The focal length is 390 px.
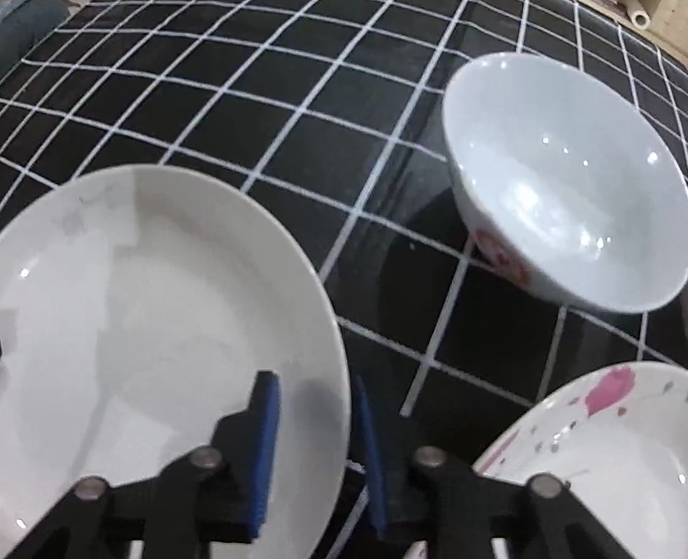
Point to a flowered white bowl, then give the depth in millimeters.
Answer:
(569, 181), 153 millimeters

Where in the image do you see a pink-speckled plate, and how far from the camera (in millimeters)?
(588,487), 117 millimeters

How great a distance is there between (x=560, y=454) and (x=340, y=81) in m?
0.208

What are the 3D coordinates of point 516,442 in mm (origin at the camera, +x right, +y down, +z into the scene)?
(53, 49, 103)

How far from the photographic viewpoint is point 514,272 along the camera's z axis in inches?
4.54

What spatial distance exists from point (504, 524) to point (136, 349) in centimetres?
13.5

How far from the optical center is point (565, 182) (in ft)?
0.502

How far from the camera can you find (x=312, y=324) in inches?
4.70

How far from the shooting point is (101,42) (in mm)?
226

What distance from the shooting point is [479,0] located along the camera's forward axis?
0.247 meters

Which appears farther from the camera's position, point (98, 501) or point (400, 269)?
point (400, 269)

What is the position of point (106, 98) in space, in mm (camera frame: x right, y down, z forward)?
(-150, -118, 197)

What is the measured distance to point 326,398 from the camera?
0.111 m

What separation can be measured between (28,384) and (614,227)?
0.264 m

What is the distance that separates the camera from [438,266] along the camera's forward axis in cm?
15.7

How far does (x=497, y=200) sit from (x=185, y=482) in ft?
0.476

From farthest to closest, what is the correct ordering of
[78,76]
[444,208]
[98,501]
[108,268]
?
[78,76], [444,208], [108,268], [98,501]

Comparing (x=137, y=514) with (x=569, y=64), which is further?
(x=569, y=64)

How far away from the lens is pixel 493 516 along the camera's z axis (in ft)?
0.212
